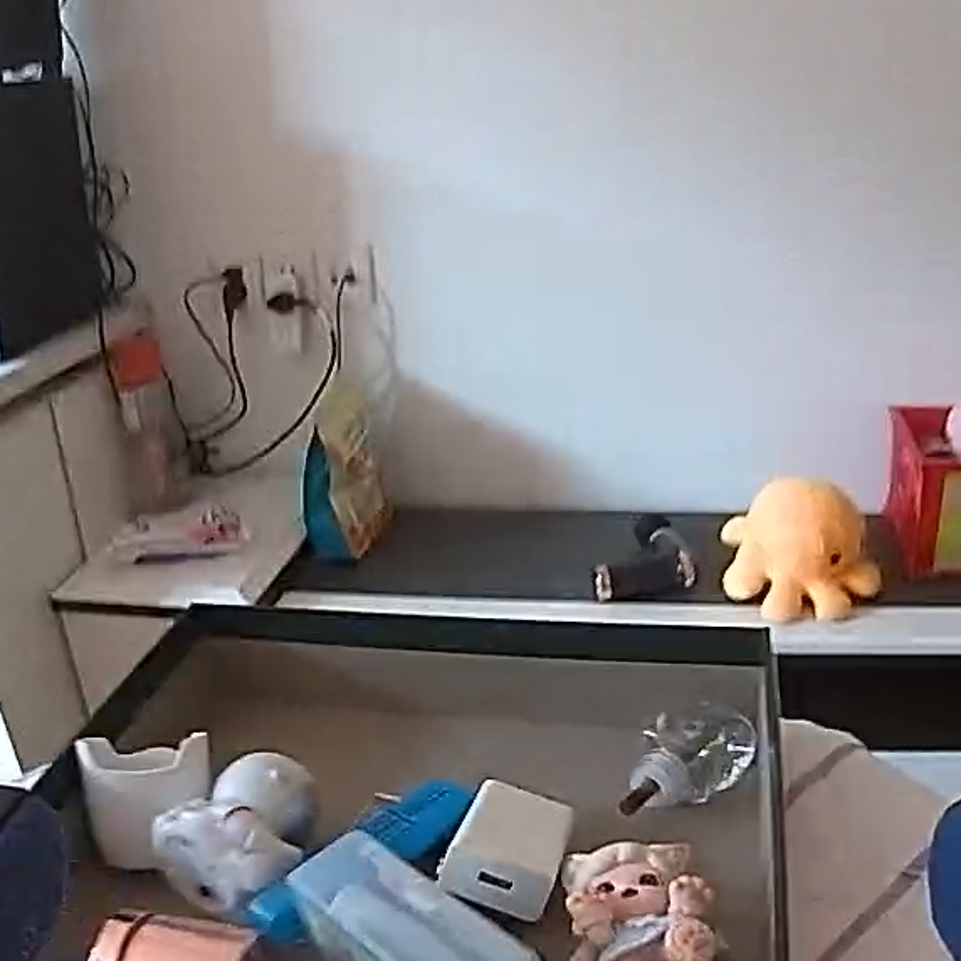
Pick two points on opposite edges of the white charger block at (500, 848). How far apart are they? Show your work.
True size ≈ 4.0 cm
Edge pixels: (455, 831), (559, 871)
Apparent size = √((559 − 455)² + (871 − 831)²) = 111 px
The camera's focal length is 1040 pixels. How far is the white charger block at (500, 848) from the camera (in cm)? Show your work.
Depth = focal length × true size ÷ apparent size = 1040 × 4.0 ÷ 111 = 37.5 cm
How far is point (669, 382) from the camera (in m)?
1.43
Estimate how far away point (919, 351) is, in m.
1.35
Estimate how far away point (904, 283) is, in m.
1.32
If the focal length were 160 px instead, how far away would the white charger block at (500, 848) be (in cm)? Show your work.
Depth = focal length × true size ÷ apparent size = 160 × 4.0 ÷ 111 = 5.8 cm
